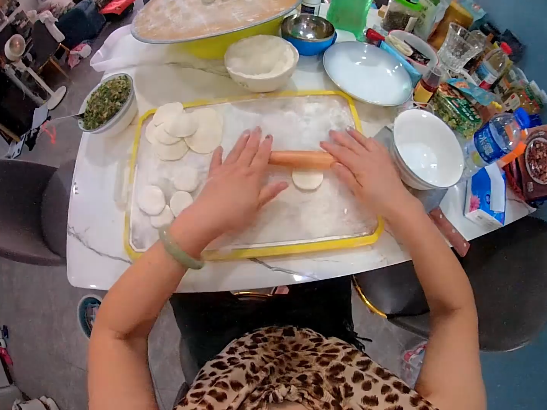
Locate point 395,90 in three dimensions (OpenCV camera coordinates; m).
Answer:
(0.264, -0.244, 0.413)

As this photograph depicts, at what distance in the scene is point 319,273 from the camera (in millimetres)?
354

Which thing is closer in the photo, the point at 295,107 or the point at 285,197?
the point at 285,197

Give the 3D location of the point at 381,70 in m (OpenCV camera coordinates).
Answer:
(0.237, -0.292, 0.414)

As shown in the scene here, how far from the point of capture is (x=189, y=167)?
0.37m

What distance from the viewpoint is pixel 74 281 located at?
1.108 feet

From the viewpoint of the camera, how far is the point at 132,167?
38.3 cm

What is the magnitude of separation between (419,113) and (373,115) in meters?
0.10

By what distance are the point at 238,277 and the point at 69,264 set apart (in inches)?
14.96

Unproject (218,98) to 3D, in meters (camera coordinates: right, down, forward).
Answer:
(-0.107, -0.207, 0.417)

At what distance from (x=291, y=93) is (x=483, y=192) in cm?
43.8

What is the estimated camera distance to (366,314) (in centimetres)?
103.3

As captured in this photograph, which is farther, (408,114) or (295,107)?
(295,107)

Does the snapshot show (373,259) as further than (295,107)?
No

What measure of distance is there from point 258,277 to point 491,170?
0.47 metres

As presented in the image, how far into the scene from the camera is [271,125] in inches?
15.49

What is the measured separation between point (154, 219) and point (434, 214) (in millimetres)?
487

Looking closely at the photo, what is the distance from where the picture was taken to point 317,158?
1.151 feet

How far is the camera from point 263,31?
0.42m

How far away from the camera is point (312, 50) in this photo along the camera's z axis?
0.43 meters

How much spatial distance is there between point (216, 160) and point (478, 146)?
0.43 meters
